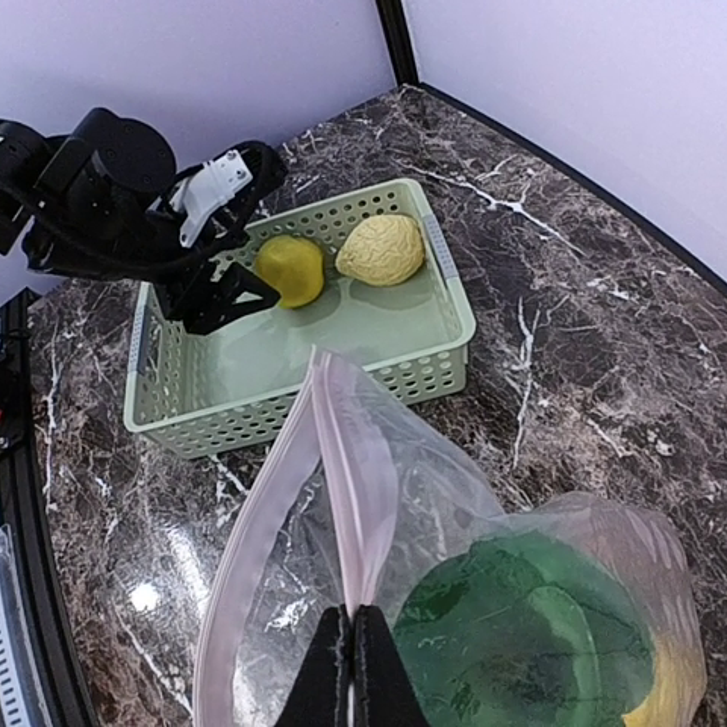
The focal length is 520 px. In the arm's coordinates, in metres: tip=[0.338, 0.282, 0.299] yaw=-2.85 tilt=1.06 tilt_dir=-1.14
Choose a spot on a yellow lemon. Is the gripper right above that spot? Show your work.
Yellow lemon: at (290, 264)
Spot straight below the gripper: (447, 659)
Offset right in the picture: about -0.115 m
Offset up in the picture: about 0.340 m
Picture right, in the arm's axes = (cos(yaw), sin(yaw)) = (cos(-2.85), sin(-2.85)) = (-0.958, -0.287)
Picture up, in the arm's axes = (-sin(yaw), cos(yaw)) = (0.287, -0.958)
Move = offset right * picture right + offset up * picture up = -0.115 * (-0.958, -0.287) + 0.340 * (0.287, -0.958) = (0.208, -0.293) m
Target = tip + move = (0.338, 0.282) + (0.208, -0.293) = (0.546, -0.011) m
Distance to move = sqrt(0.208^2 + (-0.293)^2) = 0.359 m
Lined up (within 0.02 m)? 0.359 >= 0.02, so no
